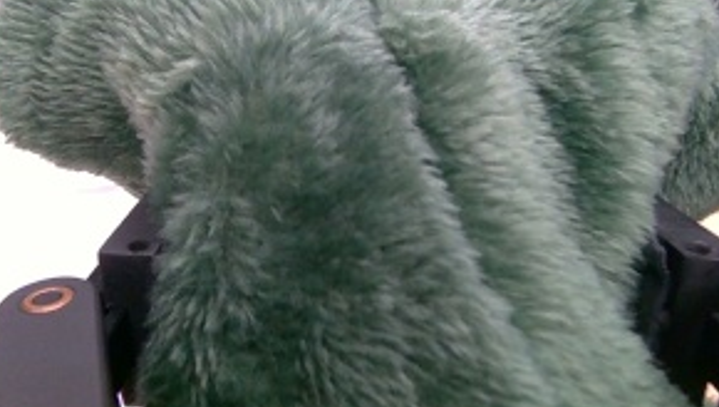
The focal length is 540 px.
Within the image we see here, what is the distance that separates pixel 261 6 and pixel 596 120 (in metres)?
0.045

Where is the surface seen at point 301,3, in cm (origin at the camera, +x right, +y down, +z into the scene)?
(-0.7, -2.5, 6.7)

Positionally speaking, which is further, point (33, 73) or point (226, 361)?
point (33, 73)

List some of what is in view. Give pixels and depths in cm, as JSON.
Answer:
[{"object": "green cloth", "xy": [392, 187], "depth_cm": 6.1}]

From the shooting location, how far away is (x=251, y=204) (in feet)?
0.205

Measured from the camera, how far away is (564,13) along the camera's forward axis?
0.070 meters

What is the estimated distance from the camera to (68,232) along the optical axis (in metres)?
0.275

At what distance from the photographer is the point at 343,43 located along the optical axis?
6.5 cm

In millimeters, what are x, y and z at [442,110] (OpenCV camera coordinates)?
(10, -11, 64)

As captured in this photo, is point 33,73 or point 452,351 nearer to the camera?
point 452,351

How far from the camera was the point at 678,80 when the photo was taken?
74 mm

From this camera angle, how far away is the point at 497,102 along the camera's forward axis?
0.064 metres

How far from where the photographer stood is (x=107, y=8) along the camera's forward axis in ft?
0.245

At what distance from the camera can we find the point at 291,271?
61 millimetres

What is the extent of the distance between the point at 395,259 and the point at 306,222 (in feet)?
0.036

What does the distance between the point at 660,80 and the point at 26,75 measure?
93 millimetres
